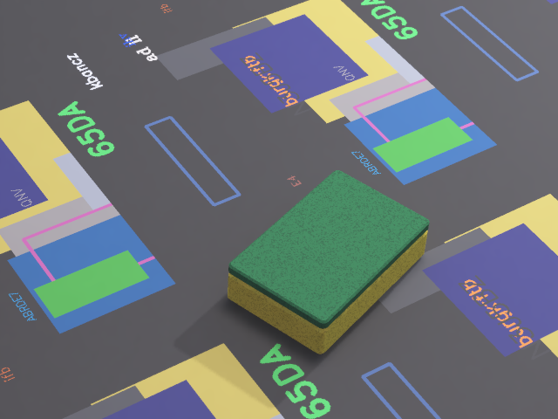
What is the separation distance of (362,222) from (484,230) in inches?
3.03

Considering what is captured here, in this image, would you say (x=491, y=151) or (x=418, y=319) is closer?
(x=418, y=319)

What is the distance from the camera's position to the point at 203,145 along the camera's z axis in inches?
34.05

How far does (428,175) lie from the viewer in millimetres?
857

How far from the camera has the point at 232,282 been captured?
0.77m

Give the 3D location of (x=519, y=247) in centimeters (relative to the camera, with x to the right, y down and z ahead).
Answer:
(12.8, 2.0, 82.0)

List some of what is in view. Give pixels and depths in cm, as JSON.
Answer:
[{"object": "sponge", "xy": [327, 260], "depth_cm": 77.0}]

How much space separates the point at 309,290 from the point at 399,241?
59 mm

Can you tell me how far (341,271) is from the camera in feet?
2.51

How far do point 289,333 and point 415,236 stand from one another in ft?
0.27

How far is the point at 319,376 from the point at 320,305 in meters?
0.03

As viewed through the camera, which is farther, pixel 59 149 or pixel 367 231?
pixel 59 149

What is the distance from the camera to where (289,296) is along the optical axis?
29.59 inches

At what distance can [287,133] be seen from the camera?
87.5 centimetres

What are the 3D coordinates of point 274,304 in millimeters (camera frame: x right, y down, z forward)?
(-2, 47, 758)

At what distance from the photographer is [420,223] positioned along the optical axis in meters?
0.79

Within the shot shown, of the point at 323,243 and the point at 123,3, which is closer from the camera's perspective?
the point at 323,243

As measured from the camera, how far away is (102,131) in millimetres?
869
